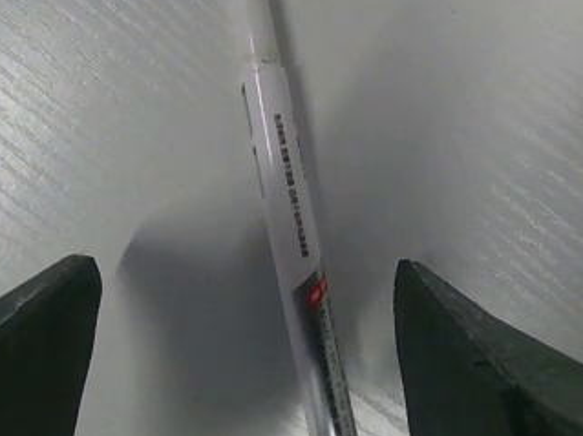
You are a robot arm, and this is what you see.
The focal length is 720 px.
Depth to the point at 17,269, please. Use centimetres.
Around 16.1 cm.
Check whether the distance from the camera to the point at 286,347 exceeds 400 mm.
no
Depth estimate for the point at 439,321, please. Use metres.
The camera is 0.109 m from the point at 439,321.
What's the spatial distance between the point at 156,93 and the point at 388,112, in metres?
Roughly 0.051 m in a straight line.
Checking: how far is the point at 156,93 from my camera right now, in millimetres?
155 mm.
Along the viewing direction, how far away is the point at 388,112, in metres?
It's about 0.156 m away.
